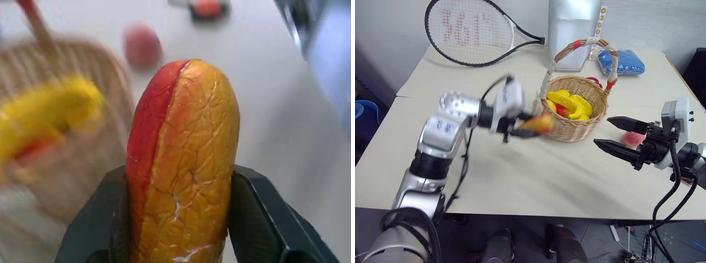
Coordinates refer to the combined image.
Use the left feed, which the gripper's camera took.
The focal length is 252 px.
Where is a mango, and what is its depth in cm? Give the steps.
Pixel: (180, 178)
Opposite edges: (128, 178), (230, 190)
Apparent span = sqrt((230 - 128)**2 + (190 - 178)**2) = 103 px
Actual span ~ 3.2 cm
Depth = focal length * actual span / apparent span = 252 * 3.2 / 103 = 7.8 cm
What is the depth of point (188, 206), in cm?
7.2
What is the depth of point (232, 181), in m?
0.08
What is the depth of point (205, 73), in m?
0.08
